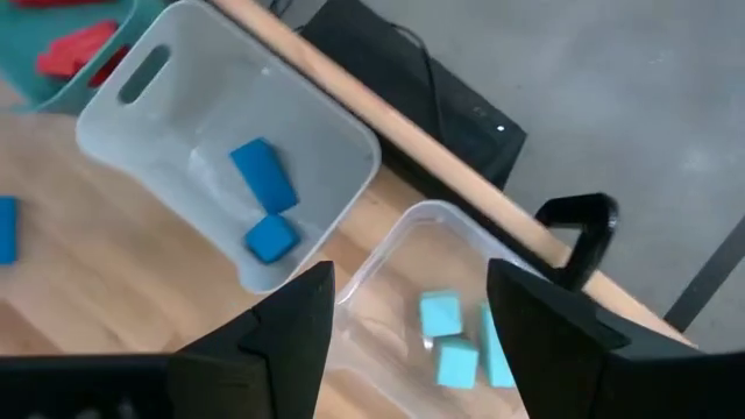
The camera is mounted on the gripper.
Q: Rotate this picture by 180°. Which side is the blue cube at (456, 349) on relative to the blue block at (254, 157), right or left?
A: left
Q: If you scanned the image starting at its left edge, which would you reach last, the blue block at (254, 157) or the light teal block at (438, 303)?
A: the light teal block
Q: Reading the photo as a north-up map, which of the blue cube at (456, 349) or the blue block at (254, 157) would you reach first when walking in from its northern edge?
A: the blue block
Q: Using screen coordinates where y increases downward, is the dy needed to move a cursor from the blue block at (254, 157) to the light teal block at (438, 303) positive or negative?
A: positive
